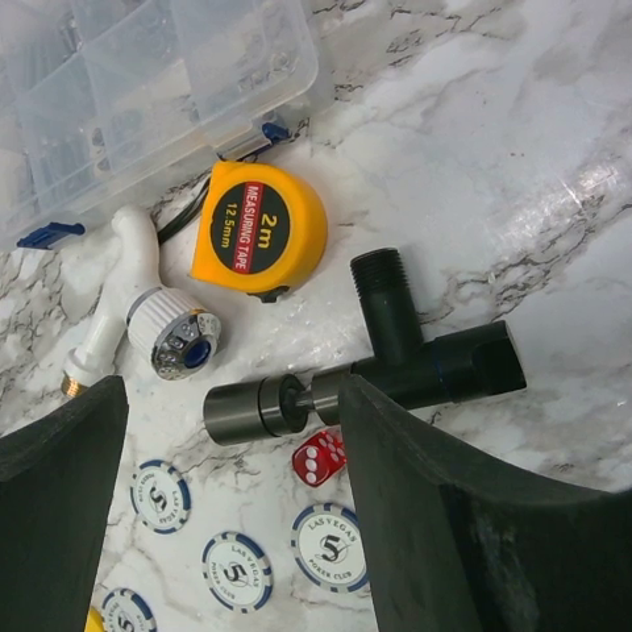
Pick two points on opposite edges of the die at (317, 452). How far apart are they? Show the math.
True size ≈ 1.8 cm
Opposite edges: (308, 440), (334, 474)
Size in the image = √((334 - 308)² + (474 - 440)²) = 43 px
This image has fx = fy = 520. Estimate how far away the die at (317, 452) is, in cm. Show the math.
Distance = focal length · true size / size in the image = 520 · 1.8 / 43 = 21.8 cm
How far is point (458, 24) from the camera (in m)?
0.20
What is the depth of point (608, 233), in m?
0.18
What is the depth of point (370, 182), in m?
0.22
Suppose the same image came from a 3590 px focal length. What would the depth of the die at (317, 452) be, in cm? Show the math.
Distance = focal length · true size / size in the image = 3590 · 1.8 / 43 = 150.3 cm
